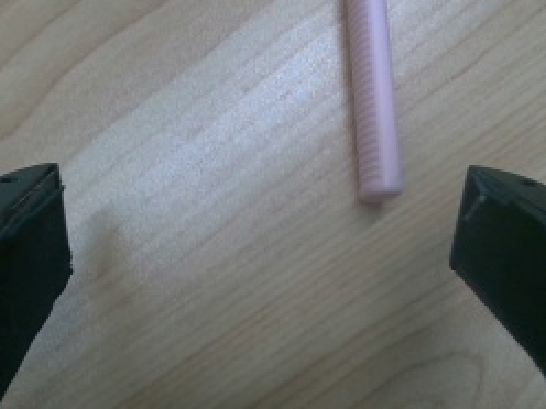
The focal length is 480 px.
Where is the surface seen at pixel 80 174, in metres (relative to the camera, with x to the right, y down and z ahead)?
(-0.048, -0.007, 0.115)

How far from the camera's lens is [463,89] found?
12.8 cm

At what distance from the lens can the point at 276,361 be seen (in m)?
0.11

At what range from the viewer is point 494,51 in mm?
131

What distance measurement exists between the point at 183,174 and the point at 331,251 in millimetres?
41

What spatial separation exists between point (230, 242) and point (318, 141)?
3.4 cm

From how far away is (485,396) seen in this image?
11.7 cm

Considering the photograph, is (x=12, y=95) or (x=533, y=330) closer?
(x=533, y=330)

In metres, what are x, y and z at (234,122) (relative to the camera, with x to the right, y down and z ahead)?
(-0.010, -0.021, 0.121)

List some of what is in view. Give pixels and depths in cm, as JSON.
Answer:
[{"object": "ribbed handle", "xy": [375, 97], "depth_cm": 11.3}]

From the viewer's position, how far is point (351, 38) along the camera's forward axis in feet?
0.40

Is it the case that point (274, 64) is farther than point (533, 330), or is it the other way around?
point (274, 64)

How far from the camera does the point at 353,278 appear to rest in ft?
0.39

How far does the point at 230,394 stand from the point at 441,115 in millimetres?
87

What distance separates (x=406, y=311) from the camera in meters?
0.12

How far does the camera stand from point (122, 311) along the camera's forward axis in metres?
0.11

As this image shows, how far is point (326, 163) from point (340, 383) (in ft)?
0.17
